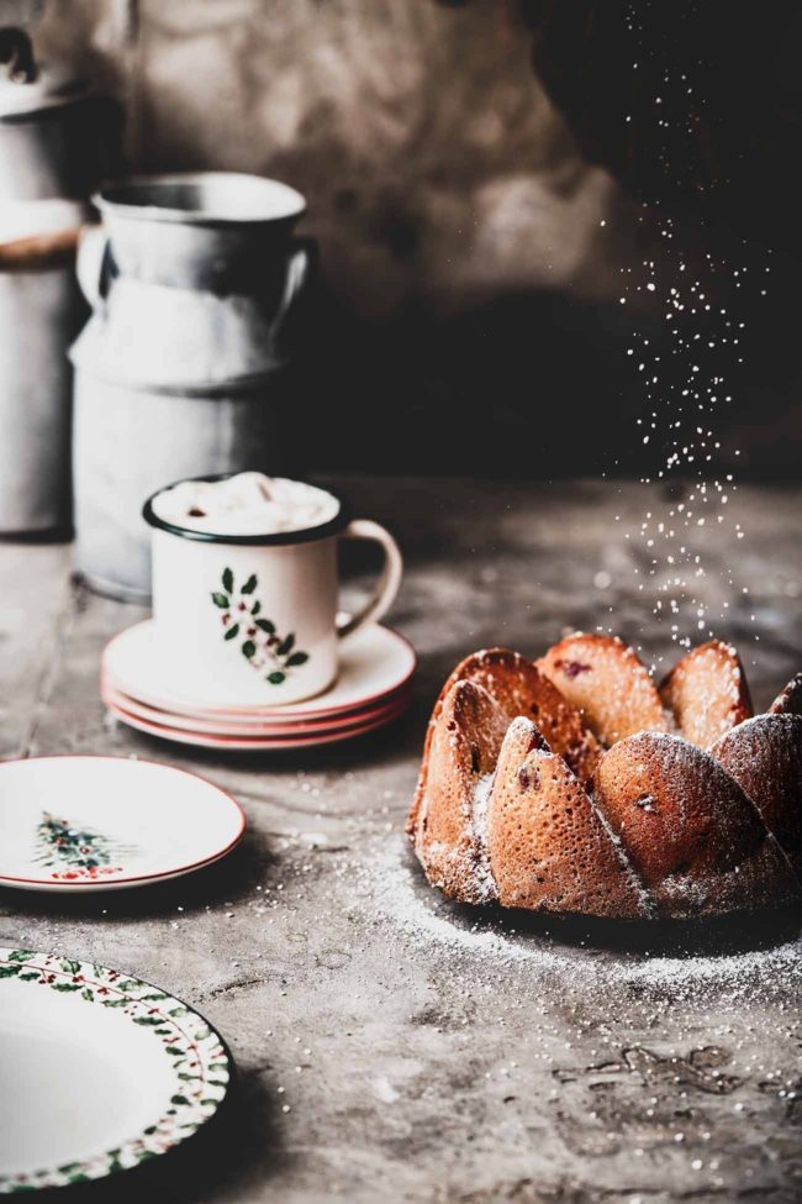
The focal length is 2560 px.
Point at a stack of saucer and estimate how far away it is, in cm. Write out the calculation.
Pixel: (258, 726)
Edges: (103, 699), (409, 694)
Size in pixels = sqrt((409 - 103)^2 + (699 - 694)^2) = 306 px
Actual size: about 15.3 cm
Distance from the camera = focal length * actual size / size in pixels = 2560 * 15.3 / 306 = 128.0 cm
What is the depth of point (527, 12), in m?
1.688
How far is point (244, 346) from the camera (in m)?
1.469
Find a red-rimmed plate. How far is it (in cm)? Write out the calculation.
Pixel: (349, 690)
Edges: (105, 678), (411, 676)
Size in pixels = sqrt((411 - 105)^2 + (678 - 676)^2) = 306 px
Actual size: about 15.6 cm
Distance from the camera = focal length * actual size / size in pixels = 2560 * 15.6 / 306 = 130.5 cm
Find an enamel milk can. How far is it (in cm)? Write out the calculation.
Pixel: (179, 350)
Edges: (109, 590), (231, 175)
Size in pixels = sqrt((231 - 109)^2 + (590 - 175)^2) = 433 px
Actual size: about 24.9 cm
Distance from the camera = focal length * actual size / size in pixels = 2560 * 24.9 / 433 = 147.2 cm
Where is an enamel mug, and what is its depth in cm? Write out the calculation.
Pixel: (258, 605)
Edges: (154, 620), (399, 585)
Size in pixels = sqrt((399 - 154)^2 + (620 - 585)^2) = 247 px
Actual size: about 12.2 cm
Distance from the camera = focal length * actual size / size in pixels = 2560 * 12.2 / 247 = 126.4 cm
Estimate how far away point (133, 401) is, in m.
1.473
